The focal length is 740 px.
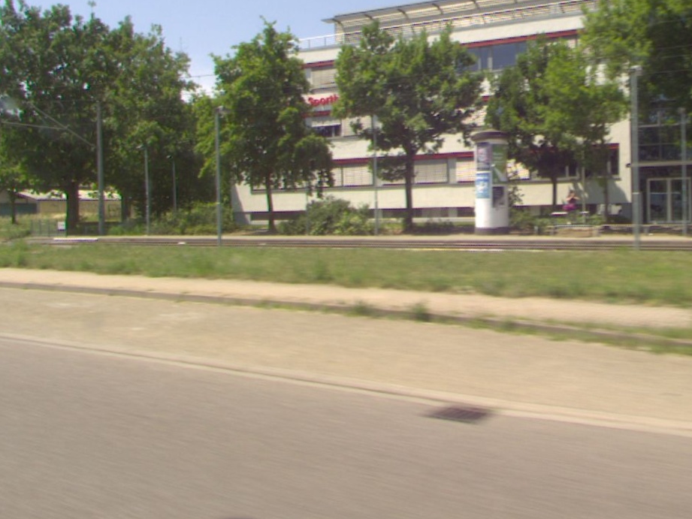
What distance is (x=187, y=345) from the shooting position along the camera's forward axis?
9.25 m

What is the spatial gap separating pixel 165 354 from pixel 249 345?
36.2 inches

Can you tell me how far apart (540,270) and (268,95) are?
27.3 metres

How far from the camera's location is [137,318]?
38.1ft

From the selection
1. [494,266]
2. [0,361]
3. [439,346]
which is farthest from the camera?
[494,266]

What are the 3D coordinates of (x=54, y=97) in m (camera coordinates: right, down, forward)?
(-16.08, -8.84, 44.10)

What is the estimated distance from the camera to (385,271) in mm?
14527

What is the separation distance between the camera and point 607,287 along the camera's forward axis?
10.3 meters

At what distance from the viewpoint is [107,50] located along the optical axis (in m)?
43.9

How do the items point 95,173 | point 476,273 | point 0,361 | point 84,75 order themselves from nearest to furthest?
point 0,361, point 476,273, point 84,75, point 95,173

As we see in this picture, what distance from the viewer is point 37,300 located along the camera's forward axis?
14.4 metres

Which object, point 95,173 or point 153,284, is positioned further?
point 95,173

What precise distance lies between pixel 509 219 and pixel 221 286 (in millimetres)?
26090

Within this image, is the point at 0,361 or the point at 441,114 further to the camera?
the point at 441,114

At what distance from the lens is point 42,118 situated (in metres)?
47.1

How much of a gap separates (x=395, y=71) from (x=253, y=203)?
2263cm

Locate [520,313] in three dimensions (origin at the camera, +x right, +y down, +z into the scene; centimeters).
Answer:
(232, 69, 961)

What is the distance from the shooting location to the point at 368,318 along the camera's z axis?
10.5 meters

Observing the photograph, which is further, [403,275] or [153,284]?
[153,284]

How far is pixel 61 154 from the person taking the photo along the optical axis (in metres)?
47.6

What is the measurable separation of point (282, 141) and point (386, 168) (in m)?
5.60

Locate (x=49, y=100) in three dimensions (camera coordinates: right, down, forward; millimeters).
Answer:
(-18429, -9746, 49611)

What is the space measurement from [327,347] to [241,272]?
289 inches
